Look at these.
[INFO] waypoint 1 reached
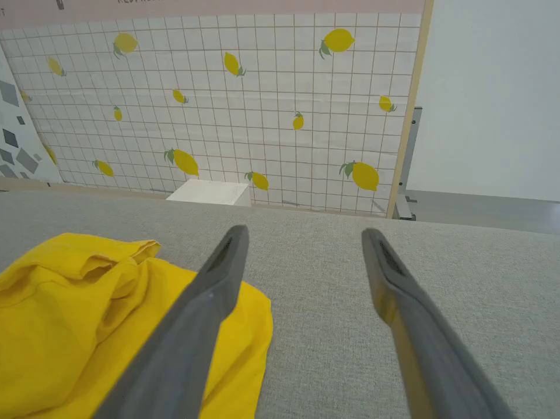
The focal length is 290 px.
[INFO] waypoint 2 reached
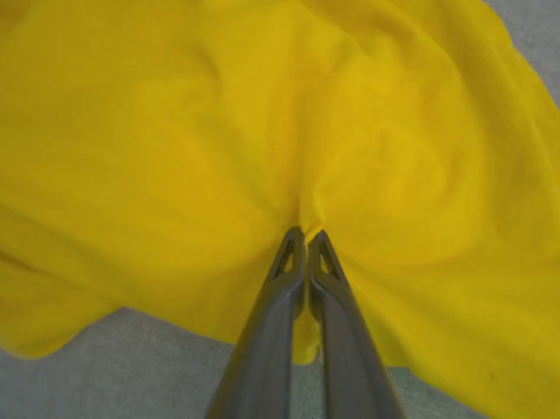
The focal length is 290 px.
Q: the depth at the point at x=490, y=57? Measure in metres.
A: 0.106
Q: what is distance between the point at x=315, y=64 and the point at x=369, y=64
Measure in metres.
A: 0.021
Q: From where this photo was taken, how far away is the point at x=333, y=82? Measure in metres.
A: 0.109
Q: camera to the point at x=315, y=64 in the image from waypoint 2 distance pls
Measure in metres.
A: 0.111
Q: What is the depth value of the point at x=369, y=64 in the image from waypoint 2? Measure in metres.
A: 0.110
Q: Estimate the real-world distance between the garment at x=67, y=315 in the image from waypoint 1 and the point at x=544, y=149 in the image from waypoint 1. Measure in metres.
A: 1.186
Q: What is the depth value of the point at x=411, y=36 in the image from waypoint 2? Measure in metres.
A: 0.111
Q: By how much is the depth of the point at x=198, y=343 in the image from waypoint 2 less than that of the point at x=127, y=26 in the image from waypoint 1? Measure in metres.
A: 0.671
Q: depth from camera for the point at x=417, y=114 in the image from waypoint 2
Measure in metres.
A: 0.109
